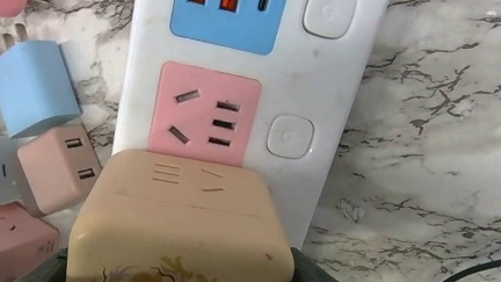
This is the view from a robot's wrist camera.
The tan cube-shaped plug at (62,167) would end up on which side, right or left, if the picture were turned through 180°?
Right
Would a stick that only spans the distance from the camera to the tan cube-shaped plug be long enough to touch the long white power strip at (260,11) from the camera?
Yes
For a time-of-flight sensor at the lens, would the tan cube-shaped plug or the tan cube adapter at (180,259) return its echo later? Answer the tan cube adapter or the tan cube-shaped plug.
The tan cube-shaped plug
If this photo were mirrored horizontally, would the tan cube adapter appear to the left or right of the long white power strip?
Right
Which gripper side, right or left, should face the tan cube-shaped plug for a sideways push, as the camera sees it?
Left
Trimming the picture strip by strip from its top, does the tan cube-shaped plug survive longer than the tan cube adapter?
No
